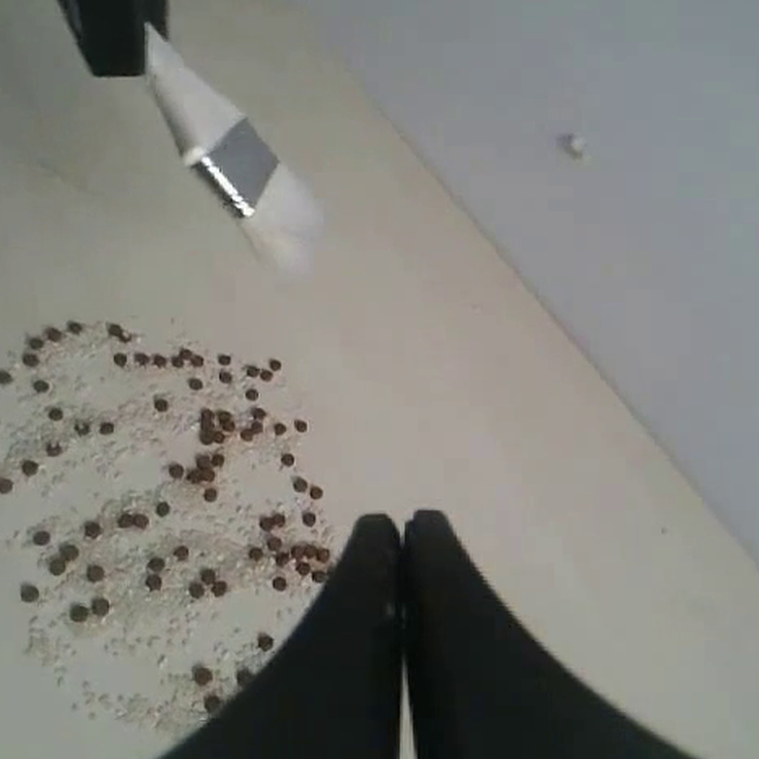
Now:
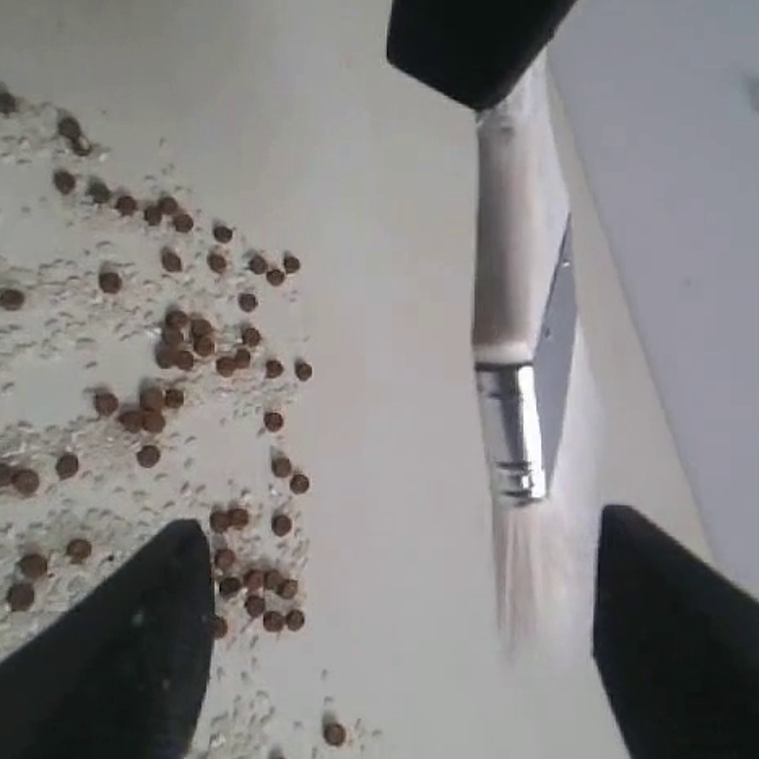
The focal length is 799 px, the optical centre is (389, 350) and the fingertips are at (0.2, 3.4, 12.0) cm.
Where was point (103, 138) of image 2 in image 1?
[136, 329]
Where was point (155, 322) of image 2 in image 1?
[195, 420]
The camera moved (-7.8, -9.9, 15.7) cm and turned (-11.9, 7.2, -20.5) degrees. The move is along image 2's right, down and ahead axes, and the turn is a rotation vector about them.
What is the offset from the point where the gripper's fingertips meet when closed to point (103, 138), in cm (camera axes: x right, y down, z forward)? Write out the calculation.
Same point in image 1: (136, 329)
Lens distortion: small
Corrected for the turn = (136, 329) rotated by (11.9, -7.2, 20.5) degrees = (66, 42)
Parallax in y = 42 - 138 = -96 px
Pixels from centre = 42 - 350 = -308 px
Depth = (focal length · move down - pixels from centre · move ahead) / parallax = (799 · (-9.9) - (-308) · 15.7) / (-96) = (-7910.1 - (-4835.6)) / (-96) = -3074.5 / (-96) = 32.0 cm
Right of the camera = (x - centre x) · depth / focal length = (103 - 389) · 32.0 / 799 = -11.5 cm
Down from the camera = (y - centre y) · depth / focal length = (138 - 350) · 32.0 / 799 = -8.5 cm
From the fingertips = (right, down, depth) - fingertips = (-11.5, -8.5, 32.0) - (0.2, 3.4, 12.0) = (-11.7, -11.9, 20.0) cm
Between the fingers? no
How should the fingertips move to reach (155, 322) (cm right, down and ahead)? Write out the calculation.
Same point in image 1: (195, 420)
Lens distortion: small
Corrected for the turn = (195, 420) rotated by (11.9, -7.2, 20.5) degrees = (101, 161)
Parallax in y = 161 - 322 = -161 px
Pixels from centre = 161 - 350 = -189 px
Depth = (focal length · move down - pixels from centre · move ahead) / parallax = (799 · (-9.9) - (-189) · 15.7) / (-161) = (-7910.1 - (-2967.3)) / (-161) = -4942.8 / (-161) = 30.7 cm
Right of the camera = (x - centre x) · depth / focal length = (155 - 389) · 30.7 / 799 = -9.0 cm
Down from the camera = (y - centre y) · depth / focal length = (322 - 350) · 30.7 / 799 = -1.1 cm
From the fingertips = (right, down, depth) - fingertips = (-9.0, -1.1, 30.7) - (0.2, 3.4, 12.0) = (-9.2, -4.5, 18.7) cm
Between the fingers? no
